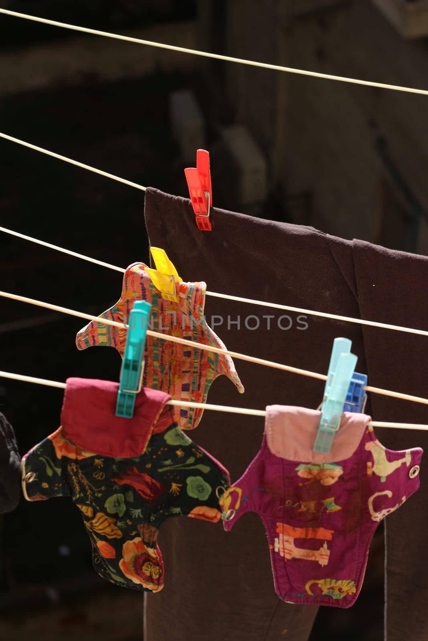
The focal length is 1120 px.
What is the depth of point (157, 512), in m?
0.83
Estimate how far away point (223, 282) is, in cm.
96.8
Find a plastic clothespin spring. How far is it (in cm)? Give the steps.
Location: (132, 359)
Edge pixels: (124, 417), (142, 301)
Apparent size = √((142 − 124)² + (417 − 301)²) = 117 px
Actual size ≈ 8.0 cm
Distance = focal length × actual size / apparent size = 1120 × 8.0 / 117 = 76.6 cm
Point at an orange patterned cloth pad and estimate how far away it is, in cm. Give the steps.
Location: (167, 354)
Edge pixels: (122, 290), (241, 392)
Apparent size = √((241 − 122)² + (392 − 290)²) = 157 px
Actual size ≈ 12.9 cm
Distance = focal length × actual size / apparent size = 1120 × 12.9 / 157 = 92.0 cm
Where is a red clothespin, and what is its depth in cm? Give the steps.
Location: (201, 189)
Edge pixels: (198, 149), (203, 230)
Apparent size = √((203 − 198)² + (230 − 149)²) = 81 px
Actual size ≈ 6.6 cm
Distance = focal length × actual size / apparent size = 1120 × 6.6 / 81 = 91.3 cm
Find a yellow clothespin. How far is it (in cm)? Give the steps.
Location: (164, 275)
Edge pixels: (155, 246), (174, 302)
Apparent size = √((174 − 155)² + (302 − 246)²) = 59 px
Actual size ≈ 4.6 cm
Distance = focal length × actual size / apparent size = 1120 × 4.6 / 59 = 87.3 cm
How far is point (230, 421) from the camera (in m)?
1.02
